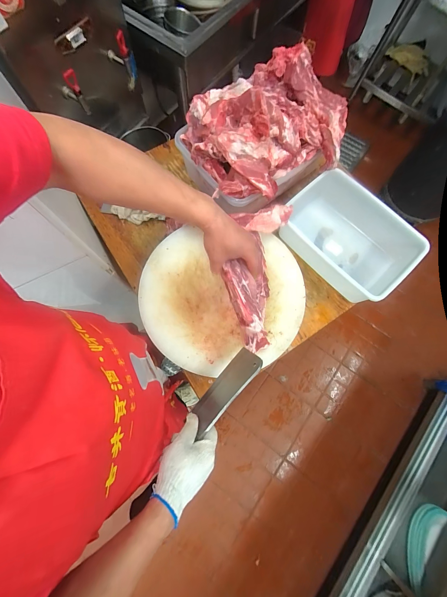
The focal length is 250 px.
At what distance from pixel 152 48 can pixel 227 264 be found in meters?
1.123

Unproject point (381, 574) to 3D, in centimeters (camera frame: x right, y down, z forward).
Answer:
(65.3, 114.0, 102.1)

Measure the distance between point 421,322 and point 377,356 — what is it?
12.42 inches

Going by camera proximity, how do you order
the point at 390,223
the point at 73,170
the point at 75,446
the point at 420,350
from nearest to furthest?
the point at 75,446 → the point at 73,170 → the point at 390,223 → the point at 420,350

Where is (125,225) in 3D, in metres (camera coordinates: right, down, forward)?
(-0.299, -0.222, 0.753)

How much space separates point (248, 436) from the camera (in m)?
1.265

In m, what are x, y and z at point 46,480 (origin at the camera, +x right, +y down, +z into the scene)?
(-0.138, 0.142, 0.192)

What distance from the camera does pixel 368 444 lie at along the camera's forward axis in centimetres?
132.2

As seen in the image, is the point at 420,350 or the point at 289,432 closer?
the point at 289,432

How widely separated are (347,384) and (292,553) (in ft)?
2.754

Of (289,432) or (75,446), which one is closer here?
(75,446)

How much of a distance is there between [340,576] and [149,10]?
2.601 meters

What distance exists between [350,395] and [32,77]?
2.008 meters

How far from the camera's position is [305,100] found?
25.44 inches

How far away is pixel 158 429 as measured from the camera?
0.418 m

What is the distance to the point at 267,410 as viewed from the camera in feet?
4.380

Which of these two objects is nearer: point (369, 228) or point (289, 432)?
point (369, 228)

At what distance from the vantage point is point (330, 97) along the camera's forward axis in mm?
669

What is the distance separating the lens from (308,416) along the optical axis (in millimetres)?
1353

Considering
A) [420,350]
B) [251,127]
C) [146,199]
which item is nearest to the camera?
[146,199]

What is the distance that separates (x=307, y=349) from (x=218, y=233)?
1221mm

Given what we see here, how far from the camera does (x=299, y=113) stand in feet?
2.028

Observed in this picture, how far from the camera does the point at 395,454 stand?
1.323m
